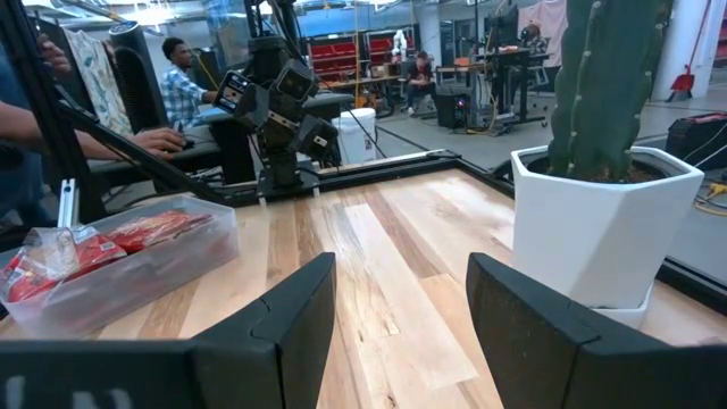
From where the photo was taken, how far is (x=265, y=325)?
0.064m

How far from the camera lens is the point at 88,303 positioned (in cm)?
40.3

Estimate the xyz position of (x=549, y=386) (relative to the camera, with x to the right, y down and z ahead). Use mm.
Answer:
(33, 33, 66)

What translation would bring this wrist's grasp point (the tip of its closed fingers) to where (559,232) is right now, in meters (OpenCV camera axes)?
(0.152, 0.003, 0.194)

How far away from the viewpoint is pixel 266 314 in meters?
0.068

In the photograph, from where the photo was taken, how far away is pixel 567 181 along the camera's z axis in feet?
0.929

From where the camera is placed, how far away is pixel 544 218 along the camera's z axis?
311 mm

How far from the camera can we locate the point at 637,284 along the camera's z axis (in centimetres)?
29.9

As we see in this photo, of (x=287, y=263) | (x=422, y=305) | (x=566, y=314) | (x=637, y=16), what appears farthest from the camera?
(x=287, y=263)

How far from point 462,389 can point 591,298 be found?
137 millimetres

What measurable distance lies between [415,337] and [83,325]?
36.3 cm

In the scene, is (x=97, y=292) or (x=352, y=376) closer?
(x=352, y=376)

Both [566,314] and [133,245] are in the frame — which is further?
[133,245]

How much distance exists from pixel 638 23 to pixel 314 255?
41.7 cm

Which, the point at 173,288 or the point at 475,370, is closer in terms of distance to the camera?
the point at 475,370

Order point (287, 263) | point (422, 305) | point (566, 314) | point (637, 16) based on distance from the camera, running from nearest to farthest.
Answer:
point (566, 314)
point (637, 16)
point (422, 305)
point (287, 263)

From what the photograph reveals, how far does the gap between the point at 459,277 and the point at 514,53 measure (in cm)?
439.7

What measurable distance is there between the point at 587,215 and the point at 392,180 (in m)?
0.538

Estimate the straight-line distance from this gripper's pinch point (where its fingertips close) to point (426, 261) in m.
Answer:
0.359

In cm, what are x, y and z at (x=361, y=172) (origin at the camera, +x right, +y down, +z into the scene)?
(-0.6, -7.7, 83.2)

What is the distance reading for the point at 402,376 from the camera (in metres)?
0.285

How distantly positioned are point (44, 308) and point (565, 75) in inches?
21.21

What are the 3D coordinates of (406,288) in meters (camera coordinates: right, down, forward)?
(0.046, 0.091, 0.407)

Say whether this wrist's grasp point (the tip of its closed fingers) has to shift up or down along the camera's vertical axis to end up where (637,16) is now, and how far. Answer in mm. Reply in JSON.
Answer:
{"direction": "up", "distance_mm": 144}

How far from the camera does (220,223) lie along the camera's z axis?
517 mm

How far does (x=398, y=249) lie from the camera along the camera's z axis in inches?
19.62

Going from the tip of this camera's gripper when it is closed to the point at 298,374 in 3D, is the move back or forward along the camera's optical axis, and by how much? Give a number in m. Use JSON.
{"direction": "back", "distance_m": 0.040}
